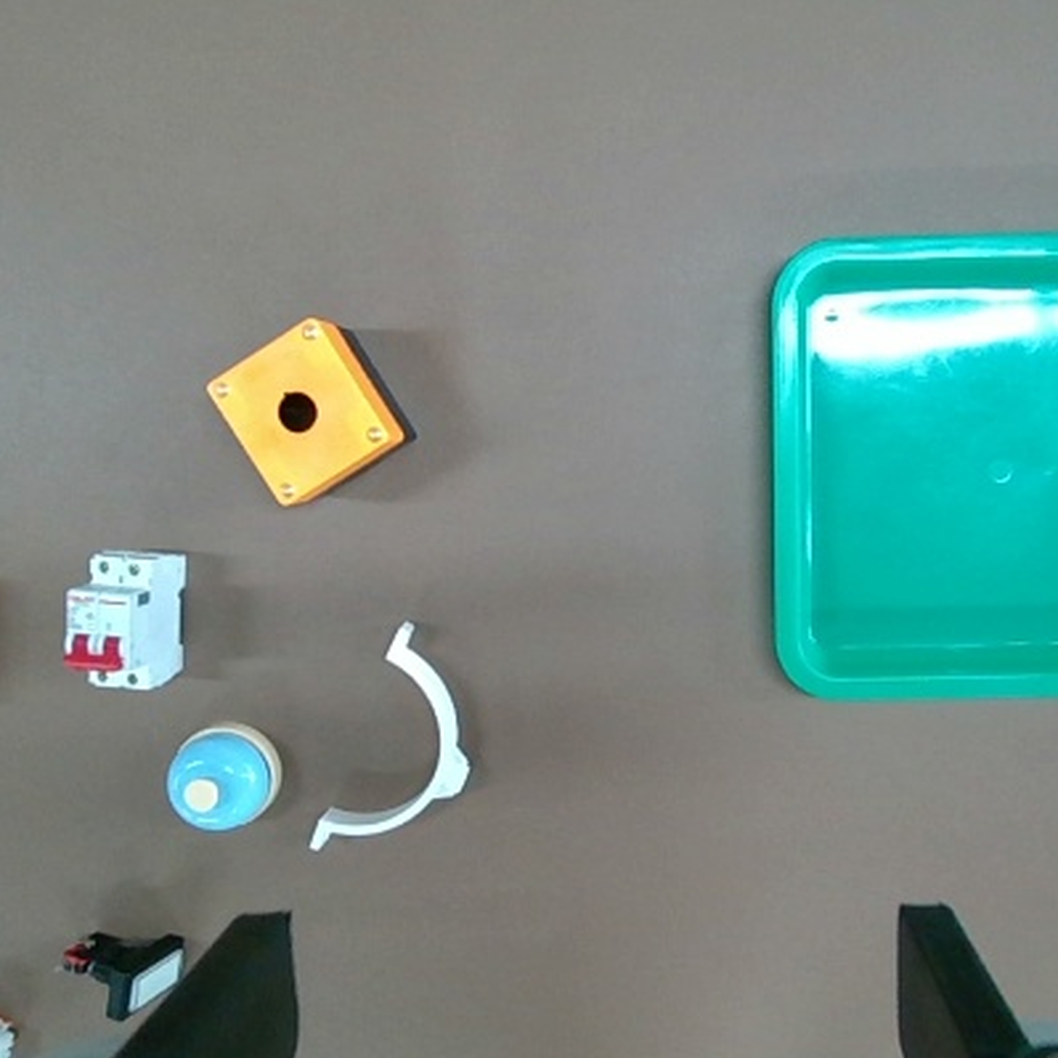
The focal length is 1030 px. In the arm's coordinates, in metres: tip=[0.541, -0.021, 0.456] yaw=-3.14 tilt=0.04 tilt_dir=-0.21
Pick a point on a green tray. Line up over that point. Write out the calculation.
Green tray: pixel (796, 470)
Going straight down, the gripper lands at: (670, 569)
Gap right in the image ≈ 0.074 m
Gap up in the image ≈ 0.060 m
Image right, in the arm's axes = (cos(yaw), sin(yaw)) = (cos(-3.14), sin(-3.14)) = (-1.000, -0.002)
Image up, in the arm's axes = (-sin(yaw), cos(yaw)) = (0.002, -1.000)
Move = gap right * image right + gap up * image up = 0.074 * (-1.000, -0.002) + 0.060 * (0.002, -1.000) = (-0.074, -0.060) m
New position = tip + move = (0.541, -0.021) + (-0.074, -0.060) = (0.467, -0.081) m
Length of the move = sqrt((-0.074)^2 + (-0.060)^2) = 0.095 m
Lined up before moving (within 0.02 m)? 0.095 >= 0.02, so no
